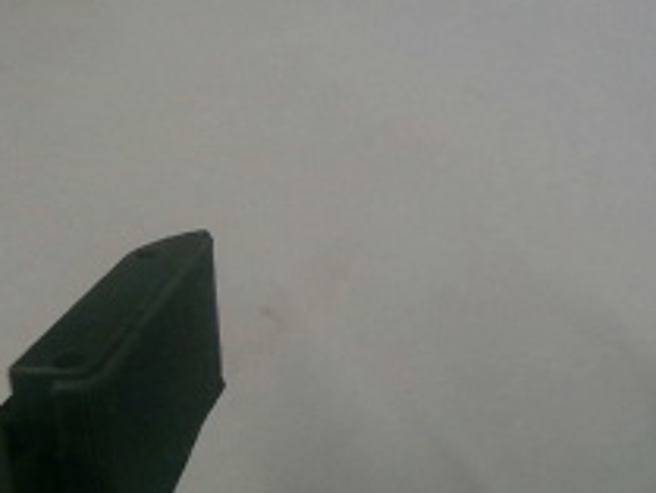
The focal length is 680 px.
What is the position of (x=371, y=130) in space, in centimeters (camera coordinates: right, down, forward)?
(1.4, -3.7, 21.3)

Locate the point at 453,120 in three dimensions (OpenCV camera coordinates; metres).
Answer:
(0.040, -0.040, 0.214)

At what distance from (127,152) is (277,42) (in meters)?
0.073

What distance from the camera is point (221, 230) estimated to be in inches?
7.40

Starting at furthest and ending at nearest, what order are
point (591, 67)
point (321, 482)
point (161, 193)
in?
1. point (591, 67)
2. point (161, 193)
3. point (321, 482)

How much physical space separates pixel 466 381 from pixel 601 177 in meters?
0.082

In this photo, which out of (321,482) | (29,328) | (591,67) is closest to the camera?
(321,482)

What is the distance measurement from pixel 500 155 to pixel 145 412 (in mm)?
154

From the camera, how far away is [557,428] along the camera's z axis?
14.3 cm

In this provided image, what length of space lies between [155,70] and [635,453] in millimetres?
192

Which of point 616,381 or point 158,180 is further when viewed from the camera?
point 158,180

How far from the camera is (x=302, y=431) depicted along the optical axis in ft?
0.481

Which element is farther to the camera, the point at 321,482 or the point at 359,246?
the point at 359,246

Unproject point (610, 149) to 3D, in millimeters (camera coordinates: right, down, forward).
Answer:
(86, -30, 201)

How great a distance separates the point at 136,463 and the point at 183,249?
28 mm

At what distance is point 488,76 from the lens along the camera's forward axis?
229mm

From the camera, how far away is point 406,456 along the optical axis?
0.141 meters

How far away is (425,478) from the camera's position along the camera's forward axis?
138 mm

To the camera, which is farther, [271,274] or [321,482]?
[271,274]

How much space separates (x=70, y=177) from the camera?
205 mm

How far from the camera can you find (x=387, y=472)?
0.457ft

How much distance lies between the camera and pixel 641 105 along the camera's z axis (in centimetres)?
21.5
